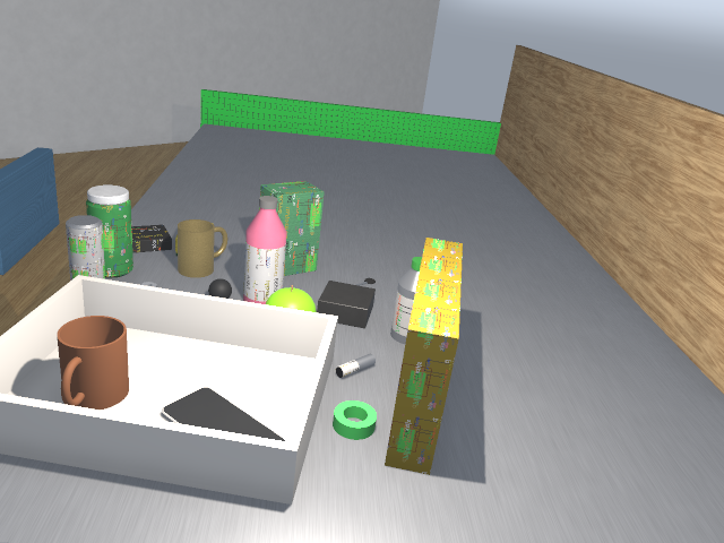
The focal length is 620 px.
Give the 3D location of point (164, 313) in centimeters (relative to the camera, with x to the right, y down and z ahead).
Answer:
(-29.9, 6.4, 94.0)

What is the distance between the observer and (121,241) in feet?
3.547

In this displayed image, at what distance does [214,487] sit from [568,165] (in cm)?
132.5

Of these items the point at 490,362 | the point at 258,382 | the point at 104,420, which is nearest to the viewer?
the point at 104,420

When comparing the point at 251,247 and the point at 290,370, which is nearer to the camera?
the point at 290,370

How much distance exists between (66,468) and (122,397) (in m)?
0.126

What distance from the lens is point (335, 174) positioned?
1.856 m

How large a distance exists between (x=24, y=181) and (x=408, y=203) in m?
1.602

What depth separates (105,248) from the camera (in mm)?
1073

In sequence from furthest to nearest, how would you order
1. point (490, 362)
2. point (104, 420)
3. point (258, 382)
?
point (490, 362)
point (258, 382)
point (104, 420)

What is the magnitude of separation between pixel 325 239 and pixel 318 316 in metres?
0.492

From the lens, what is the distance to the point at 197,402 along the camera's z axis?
804 millimetres

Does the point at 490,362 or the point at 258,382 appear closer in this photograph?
the point at 258,382

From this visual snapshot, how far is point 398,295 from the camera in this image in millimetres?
1001

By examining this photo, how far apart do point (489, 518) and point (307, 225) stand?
64.9 centimetres

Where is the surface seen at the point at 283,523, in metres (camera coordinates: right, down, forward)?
(-0.083, 0.266, 0.658)

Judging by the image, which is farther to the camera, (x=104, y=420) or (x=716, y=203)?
(x=716, y=203)

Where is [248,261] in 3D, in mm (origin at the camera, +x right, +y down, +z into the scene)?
(-190, -16, 1041)

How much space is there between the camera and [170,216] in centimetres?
140.0

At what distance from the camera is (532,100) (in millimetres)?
1992

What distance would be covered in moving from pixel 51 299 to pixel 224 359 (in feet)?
0.830

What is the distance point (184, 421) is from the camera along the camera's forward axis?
0.768m

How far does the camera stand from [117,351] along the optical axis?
0.765 metres
